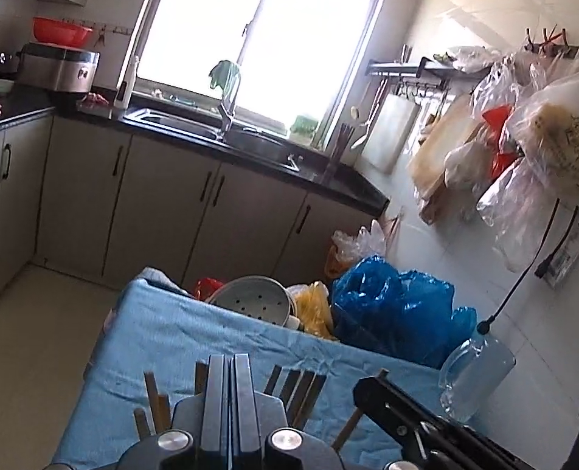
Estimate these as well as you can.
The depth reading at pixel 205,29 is 1.8 m.
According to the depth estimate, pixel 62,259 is 1.5 m from the camera.
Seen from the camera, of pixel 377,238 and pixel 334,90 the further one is pixel 334,90.
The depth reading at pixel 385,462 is 0.4 m.
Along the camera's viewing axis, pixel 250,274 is 1.7 m out.
